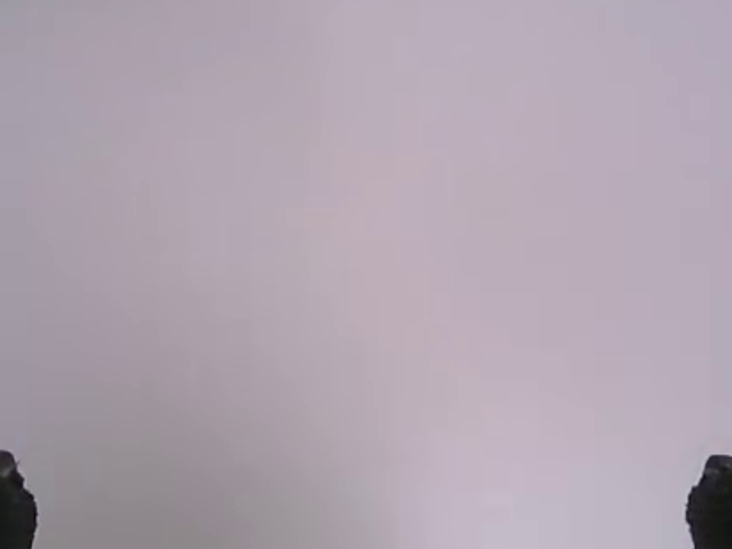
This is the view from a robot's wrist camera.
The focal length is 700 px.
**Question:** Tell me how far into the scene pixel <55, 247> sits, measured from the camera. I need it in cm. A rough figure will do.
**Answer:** 27

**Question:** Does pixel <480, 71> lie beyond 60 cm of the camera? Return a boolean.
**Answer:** False

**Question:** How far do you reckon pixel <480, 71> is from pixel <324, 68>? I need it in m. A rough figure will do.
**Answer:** 0.07

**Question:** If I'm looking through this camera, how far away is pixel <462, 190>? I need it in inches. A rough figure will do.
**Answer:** 12

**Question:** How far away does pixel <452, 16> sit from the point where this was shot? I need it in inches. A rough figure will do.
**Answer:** 13

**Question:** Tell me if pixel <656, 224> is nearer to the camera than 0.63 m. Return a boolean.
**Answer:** True

